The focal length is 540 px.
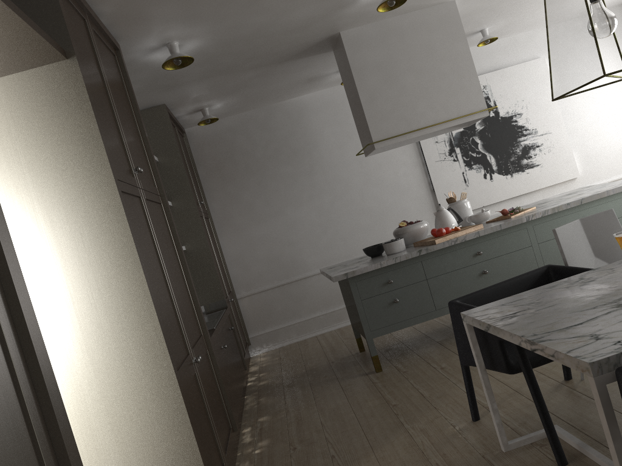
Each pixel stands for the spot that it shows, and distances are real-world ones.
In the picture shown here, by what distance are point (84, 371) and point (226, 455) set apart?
3.10 feet

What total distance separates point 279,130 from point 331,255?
138 cm

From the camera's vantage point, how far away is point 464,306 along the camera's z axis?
227 centimetres

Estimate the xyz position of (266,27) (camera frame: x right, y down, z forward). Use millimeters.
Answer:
(-279, -1306, 3412)

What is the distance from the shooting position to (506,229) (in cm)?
373

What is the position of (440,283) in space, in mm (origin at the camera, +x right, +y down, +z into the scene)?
(883, 343, 3685)

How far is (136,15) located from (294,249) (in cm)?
310

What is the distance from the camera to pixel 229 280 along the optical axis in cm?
537

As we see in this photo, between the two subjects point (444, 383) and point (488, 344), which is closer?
point (488, 344)

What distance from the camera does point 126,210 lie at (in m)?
2.01

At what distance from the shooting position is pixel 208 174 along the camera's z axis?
17.7 ft

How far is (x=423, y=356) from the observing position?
12.1 ft

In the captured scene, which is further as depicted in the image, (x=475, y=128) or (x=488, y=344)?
(x=475, y=128)

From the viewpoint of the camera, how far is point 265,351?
539 cm

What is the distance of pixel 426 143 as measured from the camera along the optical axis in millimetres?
5545

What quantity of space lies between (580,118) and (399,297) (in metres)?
3.48

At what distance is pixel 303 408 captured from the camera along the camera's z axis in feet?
11.1

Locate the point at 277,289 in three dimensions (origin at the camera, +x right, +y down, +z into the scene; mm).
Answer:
(-341, 569, 5452)

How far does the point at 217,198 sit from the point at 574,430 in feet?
13.1

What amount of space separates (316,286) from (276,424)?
2.33 metres

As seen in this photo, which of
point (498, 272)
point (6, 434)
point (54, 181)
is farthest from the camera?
point (498, 272)

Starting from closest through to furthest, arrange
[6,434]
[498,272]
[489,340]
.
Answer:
[6,434] < [489,340] < [498,272]
